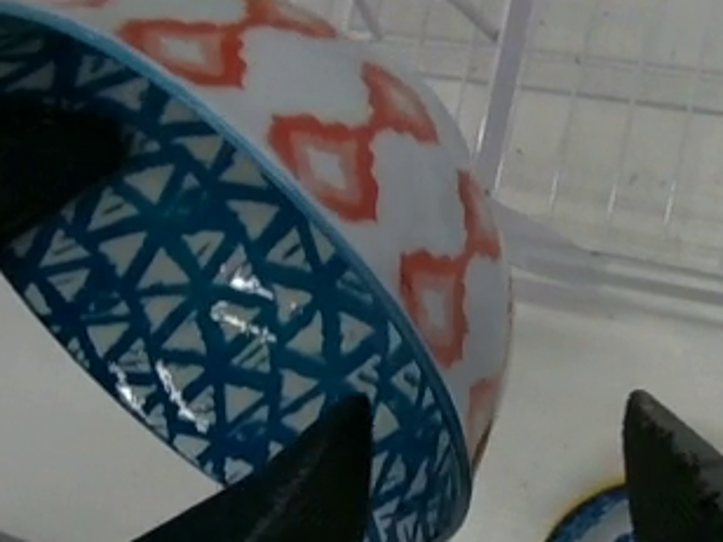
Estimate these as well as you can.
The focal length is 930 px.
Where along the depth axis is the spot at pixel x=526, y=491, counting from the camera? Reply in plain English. The spot at pixel x=526, y=491 is at a depth of 44.0 cm.
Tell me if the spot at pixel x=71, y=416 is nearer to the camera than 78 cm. yes
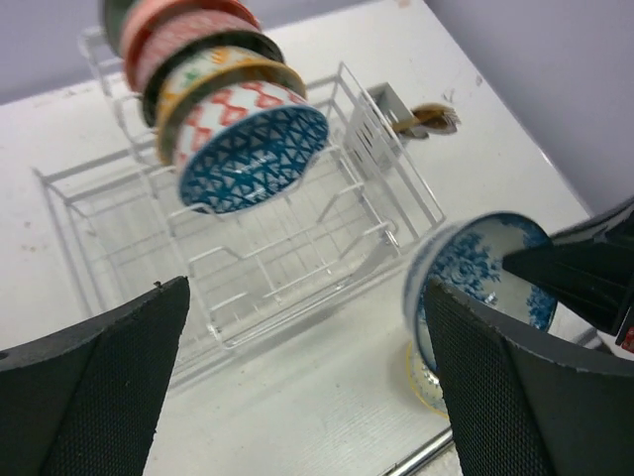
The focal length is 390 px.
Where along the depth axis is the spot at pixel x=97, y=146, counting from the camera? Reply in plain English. The spot at pixel x=97, y=146 is at a depth of 56.7 cm.
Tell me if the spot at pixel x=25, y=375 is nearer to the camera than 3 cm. no
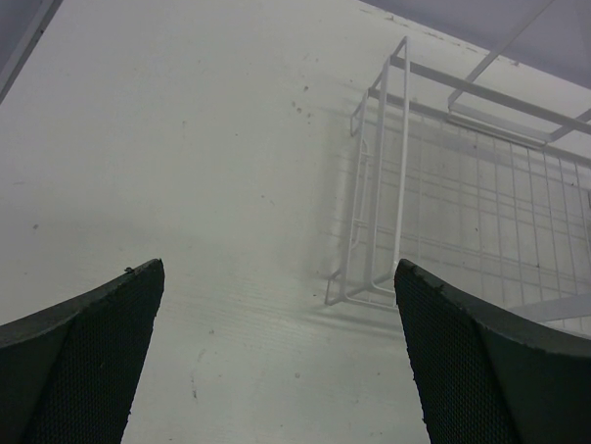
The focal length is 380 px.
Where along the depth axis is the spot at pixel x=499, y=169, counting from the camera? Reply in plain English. The spot at pixel x=499, y=169 is at a depth of 53.9 cm.
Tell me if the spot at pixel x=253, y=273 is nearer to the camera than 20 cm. no
